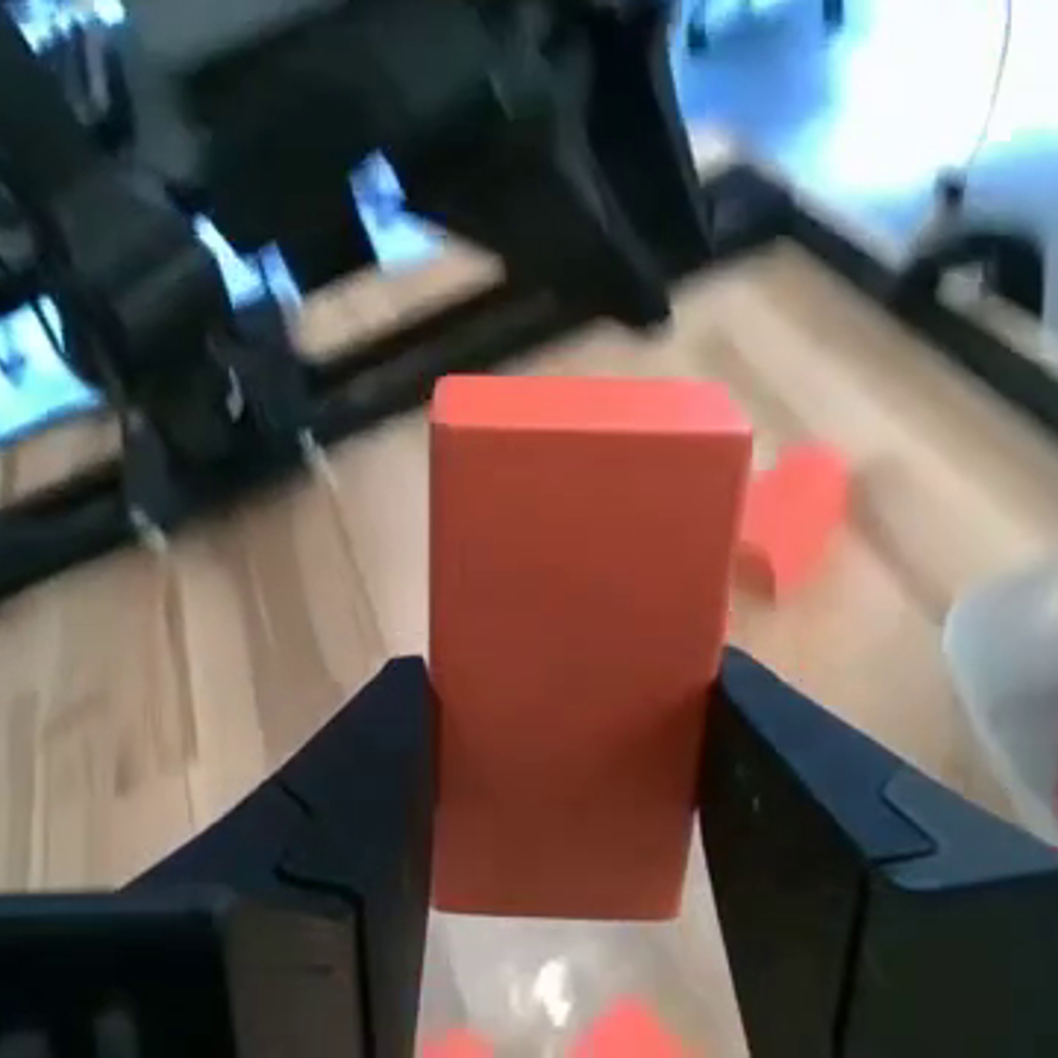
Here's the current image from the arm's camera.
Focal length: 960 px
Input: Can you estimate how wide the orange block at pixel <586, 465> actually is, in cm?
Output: 3cm
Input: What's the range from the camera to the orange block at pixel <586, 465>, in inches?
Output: 3in
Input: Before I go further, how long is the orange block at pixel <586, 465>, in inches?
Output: 2in
